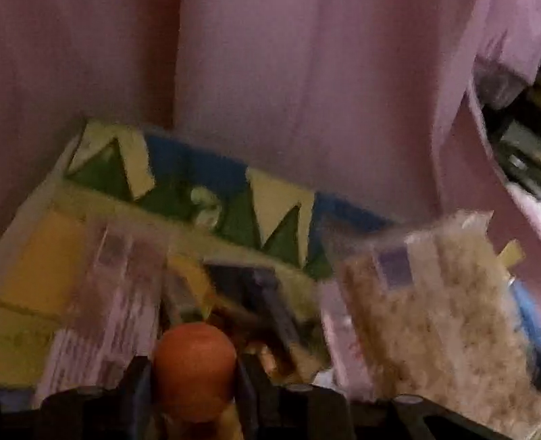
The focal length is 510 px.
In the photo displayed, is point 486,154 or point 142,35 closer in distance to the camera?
point 142,35

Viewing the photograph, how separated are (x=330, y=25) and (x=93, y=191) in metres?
0.22

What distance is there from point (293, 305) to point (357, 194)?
0.18m

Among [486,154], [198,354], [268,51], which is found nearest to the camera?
[198,354]

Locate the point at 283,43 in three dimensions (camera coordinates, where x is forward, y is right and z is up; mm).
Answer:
(350, 12, 128)

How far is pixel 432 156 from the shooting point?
0.43m

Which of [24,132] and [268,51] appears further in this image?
[268,51]

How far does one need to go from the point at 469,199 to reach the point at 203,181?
254mm

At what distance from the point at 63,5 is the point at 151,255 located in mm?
183

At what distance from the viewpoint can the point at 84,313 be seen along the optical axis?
18.4 cm

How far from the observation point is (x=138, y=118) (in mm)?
357

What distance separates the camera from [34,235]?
0.821ft

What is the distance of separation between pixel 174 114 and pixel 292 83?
94 mm

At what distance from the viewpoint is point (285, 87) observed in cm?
37.6

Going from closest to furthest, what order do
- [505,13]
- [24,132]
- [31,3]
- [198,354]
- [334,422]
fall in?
1. [334,422]
2. [198,354]
3. [31,3]
4. [24,132]
5. [505,13]

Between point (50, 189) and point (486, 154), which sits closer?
point (50, 189)

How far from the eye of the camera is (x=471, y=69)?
0.39 m

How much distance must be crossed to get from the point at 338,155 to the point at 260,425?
0.35 meters

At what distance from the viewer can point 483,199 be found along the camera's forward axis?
43.7cm

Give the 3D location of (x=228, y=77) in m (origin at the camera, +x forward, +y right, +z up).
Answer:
(0.346, -0.028, 0.102)

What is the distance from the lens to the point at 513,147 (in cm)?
64.9

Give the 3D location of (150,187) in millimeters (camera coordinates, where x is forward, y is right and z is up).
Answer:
(332, -81, 22)

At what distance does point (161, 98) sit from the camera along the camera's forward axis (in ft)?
1.17
